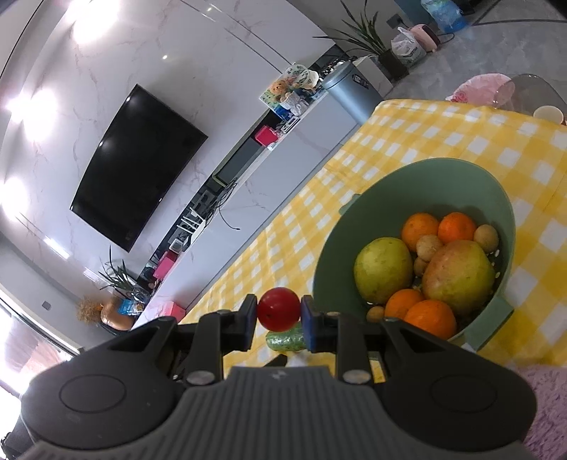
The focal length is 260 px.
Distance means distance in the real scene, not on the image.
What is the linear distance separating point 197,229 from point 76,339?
6.375 ft

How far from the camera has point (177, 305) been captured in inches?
83.94

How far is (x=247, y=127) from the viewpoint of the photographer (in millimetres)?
1834

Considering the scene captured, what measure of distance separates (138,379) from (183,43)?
6.916ft

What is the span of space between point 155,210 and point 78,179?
2.641ft

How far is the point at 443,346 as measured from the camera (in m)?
0.063

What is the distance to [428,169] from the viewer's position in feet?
0.757

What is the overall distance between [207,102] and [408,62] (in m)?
1.516

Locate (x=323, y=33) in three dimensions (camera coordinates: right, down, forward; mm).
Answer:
(332, -1522, 1534)

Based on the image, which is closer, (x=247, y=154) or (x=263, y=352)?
(x=263, y=352)

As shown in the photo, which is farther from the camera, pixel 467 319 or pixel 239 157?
pixel 239 157

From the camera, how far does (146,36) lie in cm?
135.9

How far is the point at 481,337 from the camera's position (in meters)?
0.111

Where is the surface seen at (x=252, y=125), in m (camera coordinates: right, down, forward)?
(-0.195, -0.822, 1.831)

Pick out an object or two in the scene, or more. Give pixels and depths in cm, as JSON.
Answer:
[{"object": "small round red tomato", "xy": [278, 308], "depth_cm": 12.8}, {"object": "black wall-mounted television", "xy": [138, 166], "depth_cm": 175.1}, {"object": "yellow-and-white checked tablecloth", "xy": [408, 142], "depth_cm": 40.4}, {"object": "round green plastic bowl", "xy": [330, 262], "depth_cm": 27.9}, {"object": "bumpy green cucumber", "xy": [285, 340], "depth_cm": 32.0}]

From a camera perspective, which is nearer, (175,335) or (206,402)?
(206,402)

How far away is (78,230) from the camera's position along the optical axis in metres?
1.980

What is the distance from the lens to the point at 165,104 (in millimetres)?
1578
